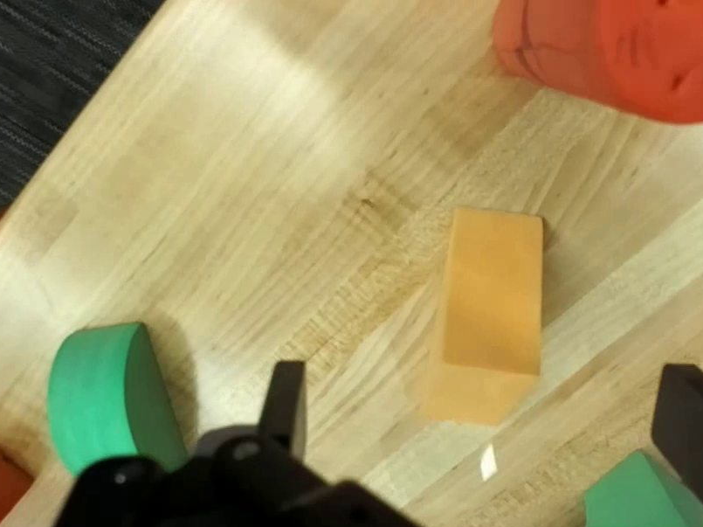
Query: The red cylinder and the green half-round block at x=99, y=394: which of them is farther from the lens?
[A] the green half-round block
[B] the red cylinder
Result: [A]
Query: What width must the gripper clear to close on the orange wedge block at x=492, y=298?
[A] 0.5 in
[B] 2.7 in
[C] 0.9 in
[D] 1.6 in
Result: [D]
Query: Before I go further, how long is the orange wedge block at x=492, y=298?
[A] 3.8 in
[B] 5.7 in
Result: [A]
